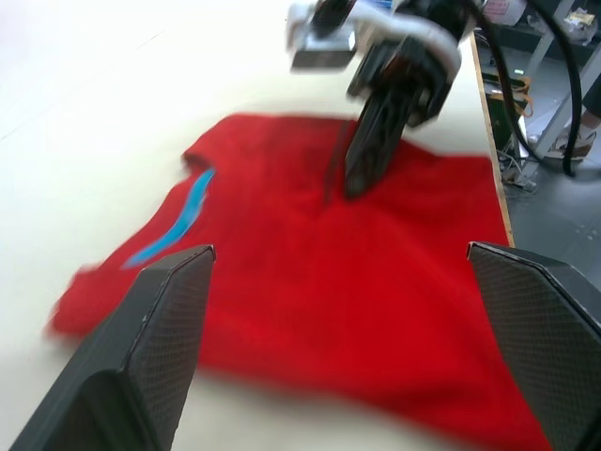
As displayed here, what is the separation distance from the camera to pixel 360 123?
0.770ft

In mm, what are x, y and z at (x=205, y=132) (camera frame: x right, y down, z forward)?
(-73, -71, 284)

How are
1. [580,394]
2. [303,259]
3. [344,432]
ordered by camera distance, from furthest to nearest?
1. [303,259]
2. [344,432]
3. [580,394]

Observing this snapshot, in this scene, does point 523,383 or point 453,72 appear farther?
point 453,72

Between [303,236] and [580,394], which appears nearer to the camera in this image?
[580,394]

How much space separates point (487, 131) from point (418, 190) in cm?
13.0

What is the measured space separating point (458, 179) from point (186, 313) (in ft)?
0.703

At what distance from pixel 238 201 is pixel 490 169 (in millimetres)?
173

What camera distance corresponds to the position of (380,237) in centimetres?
20.7

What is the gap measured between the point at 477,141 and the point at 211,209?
0.223 meters

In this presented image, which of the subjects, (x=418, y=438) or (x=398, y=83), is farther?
(x=398, y=83)

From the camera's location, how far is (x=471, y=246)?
0.100 meters

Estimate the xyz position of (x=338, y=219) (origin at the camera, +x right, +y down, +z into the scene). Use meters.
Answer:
(0.022, -0.003, 0.215)

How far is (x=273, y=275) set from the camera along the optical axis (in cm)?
18.2

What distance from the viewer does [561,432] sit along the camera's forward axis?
66 millimetres

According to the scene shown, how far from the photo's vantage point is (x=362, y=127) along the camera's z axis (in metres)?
0.231

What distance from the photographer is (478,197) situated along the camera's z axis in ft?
0.765

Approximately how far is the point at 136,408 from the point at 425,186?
21.6 cm

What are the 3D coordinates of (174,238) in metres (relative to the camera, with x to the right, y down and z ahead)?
(-0.066, 0.007, 0.193)

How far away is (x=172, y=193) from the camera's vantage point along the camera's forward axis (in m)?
0.219

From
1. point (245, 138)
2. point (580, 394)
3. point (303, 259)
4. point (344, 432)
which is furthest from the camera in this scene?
point (245, 138)

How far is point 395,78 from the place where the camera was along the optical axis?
225 millimetres
